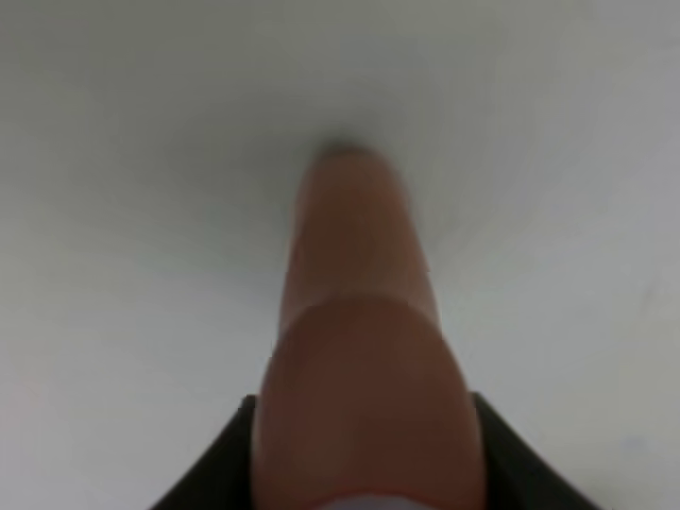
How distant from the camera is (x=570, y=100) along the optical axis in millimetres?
156

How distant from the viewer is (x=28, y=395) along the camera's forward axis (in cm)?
17.2

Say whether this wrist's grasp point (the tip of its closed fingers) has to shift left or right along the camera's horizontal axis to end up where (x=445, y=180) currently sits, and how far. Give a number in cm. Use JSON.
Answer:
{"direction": "right", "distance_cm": 2.1}

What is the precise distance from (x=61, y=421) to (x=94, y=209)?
64mm

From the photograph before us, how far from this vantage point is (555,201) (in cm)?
16.7

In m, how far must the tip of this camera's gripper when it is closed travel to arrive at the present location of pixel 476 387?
0.075

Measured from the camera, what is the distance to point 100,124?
0.473 ft

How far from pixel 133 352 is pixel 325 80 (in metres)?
0.086

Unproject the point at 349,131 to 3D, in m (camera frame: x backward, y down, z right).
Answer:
(-0.152, -0.030, 0.001)

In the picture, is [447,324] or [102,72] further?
[447,324]

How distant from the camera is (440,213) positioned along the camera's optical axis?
0.538ft

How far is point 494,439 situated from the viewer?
0.322 ft

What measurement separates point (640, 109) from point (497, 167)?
0.037 meters

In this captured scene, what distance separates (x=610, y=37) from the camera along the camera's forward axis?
150 millimetres

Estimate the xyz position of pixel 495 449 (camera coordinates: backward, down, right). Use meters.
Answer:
(-0.095, 0.028, 0.022)

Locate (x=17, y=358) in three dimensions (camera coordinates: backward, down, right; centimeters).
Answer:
(-16.7, 2.5, -8.4)

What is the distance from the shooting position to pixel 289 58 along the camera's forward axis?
14.3 centimetres

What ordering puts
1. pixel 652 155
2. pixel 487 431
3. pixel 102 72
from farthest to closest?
pixel 652 155 > pixel 102 72 > pixel 487 431

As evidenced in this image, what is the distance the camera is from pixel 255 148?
0.151 m

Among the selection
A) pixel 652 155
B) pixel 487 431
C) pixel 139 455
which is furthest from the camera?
pixel 139 455

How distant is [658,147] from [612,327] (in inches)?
2.09

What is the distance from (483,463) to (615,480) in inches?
5.75

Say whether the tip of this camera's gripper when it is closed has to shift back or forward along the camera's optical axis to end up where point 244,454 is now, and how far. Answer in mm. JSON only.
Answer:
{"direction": "back", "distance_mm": 28}

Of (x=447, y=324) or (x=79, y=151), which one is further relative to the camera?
(x=447, y=324)

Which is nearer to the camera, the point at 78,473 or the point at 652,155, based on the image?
the point at 652,155

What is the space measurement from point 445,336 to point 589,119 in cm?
6.8

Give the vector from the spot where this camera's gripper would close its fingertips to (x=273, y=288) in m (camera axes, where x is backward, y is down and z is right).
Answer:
(-0.044, -0.023, -0.022)
